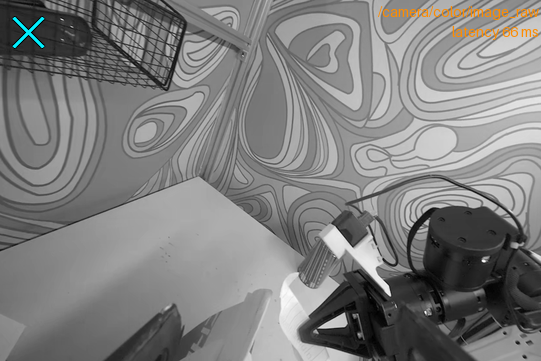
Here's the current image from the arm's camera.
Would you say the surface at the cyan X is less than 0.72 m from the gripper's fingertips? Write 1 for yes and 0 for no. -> 1
